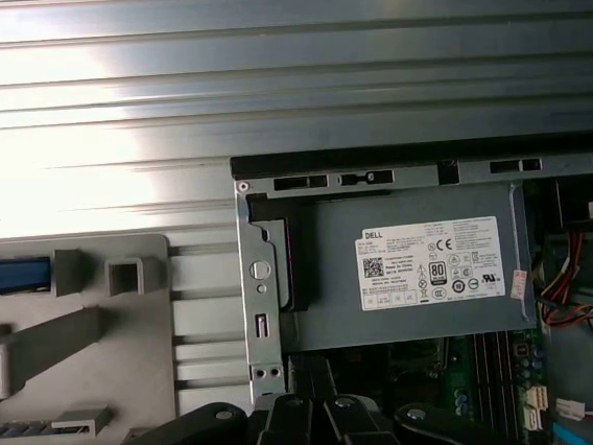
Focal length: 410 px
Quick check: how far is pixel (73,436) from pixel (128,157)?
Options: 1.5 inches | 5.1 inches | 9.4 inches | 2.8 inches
9.4 inches
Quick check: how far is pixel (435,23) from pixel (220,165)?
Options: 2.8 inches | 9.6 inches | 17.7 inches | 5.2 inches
9.6 inches
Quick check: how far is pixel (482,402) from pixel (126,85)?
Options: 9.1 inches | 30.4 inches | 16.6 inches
16.6 inches
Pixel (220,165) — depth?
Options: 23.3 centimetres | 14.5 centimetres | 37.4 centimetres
37.4 centimetres
